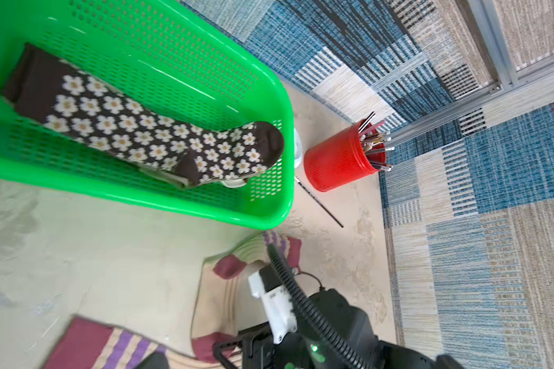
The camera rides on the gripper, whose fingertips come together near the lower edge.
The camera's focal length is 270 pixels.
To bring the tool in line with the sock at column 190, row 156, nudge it left.
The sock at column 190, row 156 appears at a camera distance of 36.1 centimeters.
